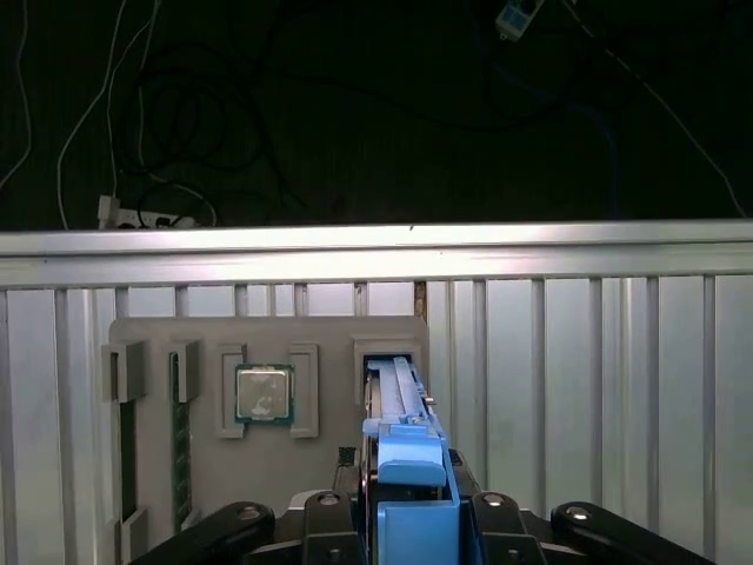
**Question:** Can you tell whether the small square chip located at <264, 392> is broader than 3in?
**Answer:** No.

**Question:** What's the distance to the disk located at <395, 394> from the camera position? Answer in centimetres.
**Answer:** The depth is 19.1cm.

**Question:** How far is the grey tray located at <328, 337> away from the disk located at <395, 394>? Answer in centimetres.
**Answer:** Roughly 12.1cm in a straight line.

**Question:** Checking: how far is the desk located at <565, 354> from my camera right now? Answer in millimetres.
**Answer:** Roughly 318mm from the viewpoint.

